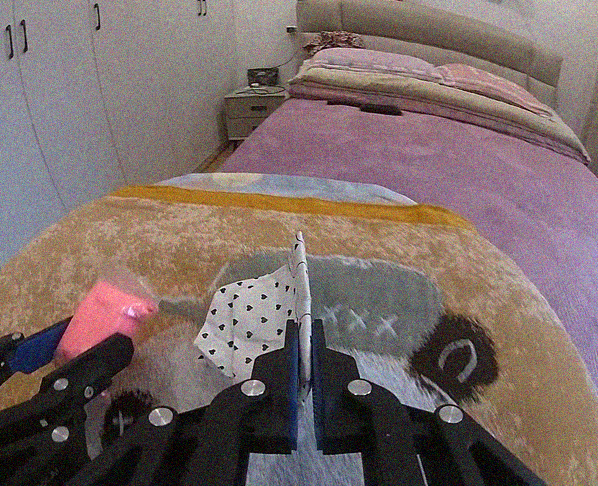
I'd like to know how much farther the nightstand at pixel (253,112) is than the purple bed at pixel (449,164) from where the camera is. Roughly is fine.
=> 1081 mm
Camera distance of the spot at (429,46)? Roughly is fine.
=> 1428 mm
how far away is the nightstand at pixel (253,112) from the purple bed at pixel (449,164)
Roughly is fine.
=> 1470 mm
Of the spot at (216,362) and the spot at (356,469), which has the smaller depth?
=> the spot at (356,469)
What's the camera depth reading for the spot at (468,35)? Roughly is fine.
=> 1312 mm
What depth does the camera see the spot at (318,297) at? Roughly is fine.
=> 173 mm
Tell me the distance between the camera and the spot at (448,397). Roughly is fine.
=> 121 mm
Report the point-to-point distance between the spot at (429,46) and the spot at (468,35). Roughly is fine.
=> 299 mm
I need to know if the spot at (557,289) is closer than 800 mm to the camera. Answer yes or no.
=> yes
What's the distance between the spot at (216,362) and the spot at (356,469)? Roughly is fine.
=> 85 mm
